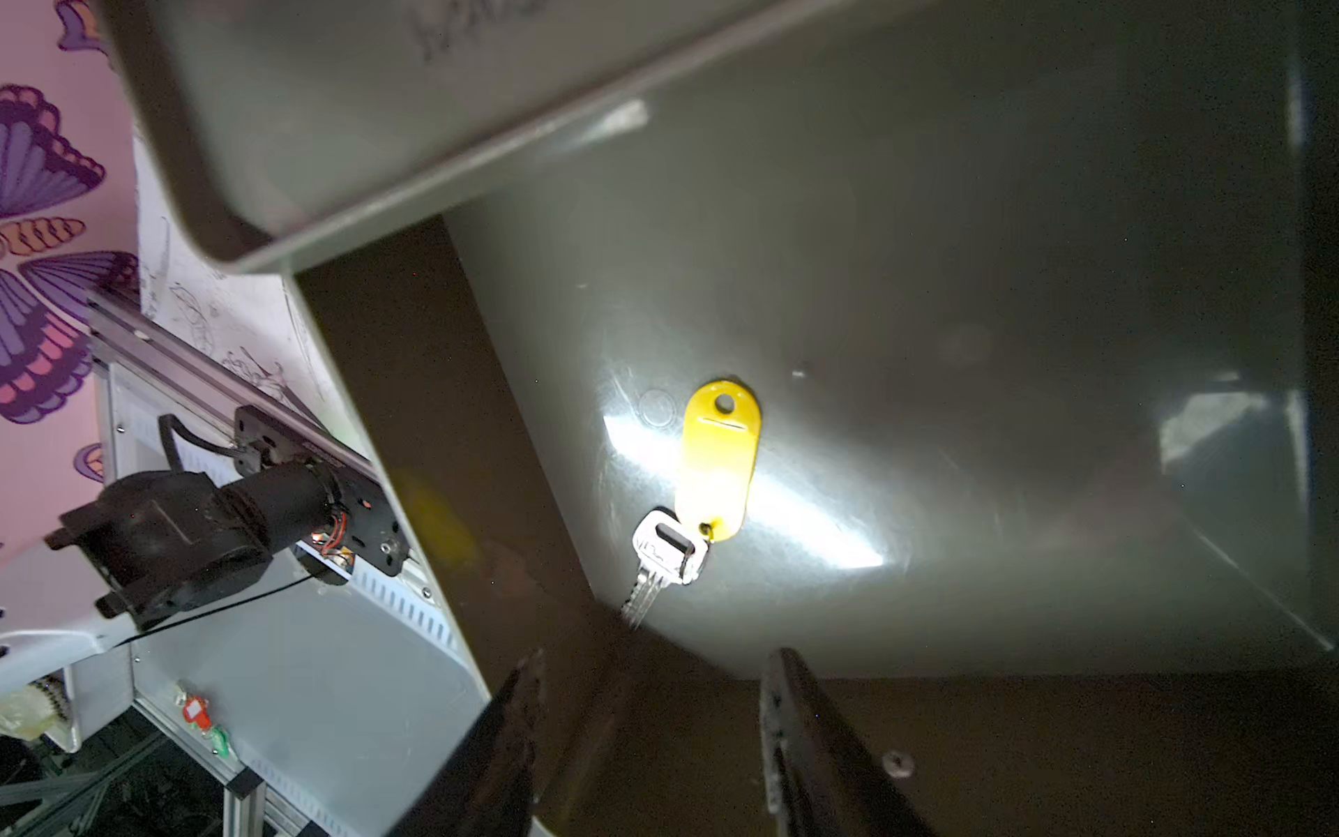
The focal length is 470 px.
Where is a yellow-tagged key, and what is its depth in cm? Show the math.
Position in the image: (722, 420)
Edge pixels: (704, 534), (729, 381)
Span in the image = sqrt((729 - 704)^2 + (534 - 381)^2) = 155 px
Actual span ≈ 4.7 cm
Depth = focal length * actual span / span in the image = 470 * 4.7 / 155 = 14.3 cm
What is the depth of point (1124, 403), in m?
0.107
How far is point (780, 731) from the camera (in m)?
0.088
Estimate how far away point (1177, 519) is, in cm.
11.1
